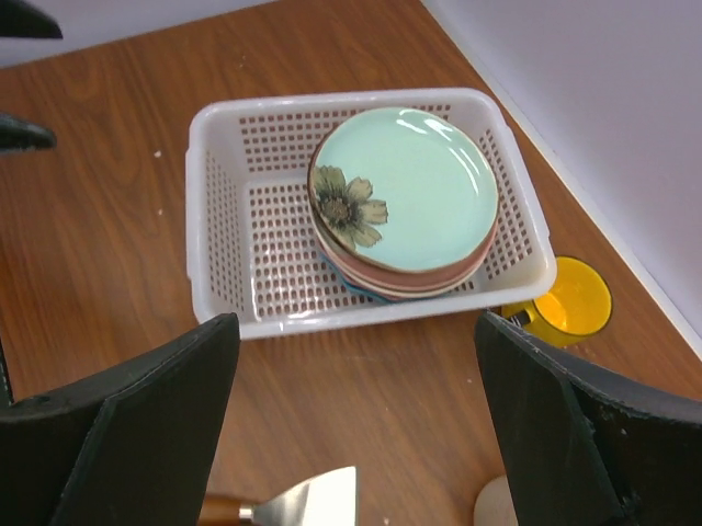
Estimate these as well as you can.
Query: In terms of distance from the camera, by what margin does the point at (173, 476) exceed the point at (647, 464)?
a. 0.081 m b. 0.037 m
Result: b.
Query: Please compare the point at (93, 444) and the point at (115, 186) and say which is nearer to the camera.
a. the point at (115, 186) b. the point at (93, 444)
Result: b.
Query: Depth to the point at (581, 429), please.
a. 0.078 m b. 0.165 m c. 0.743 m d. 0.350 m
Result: a.
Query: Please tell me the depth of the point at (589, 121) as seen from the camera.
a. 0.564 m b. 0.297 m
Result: a.
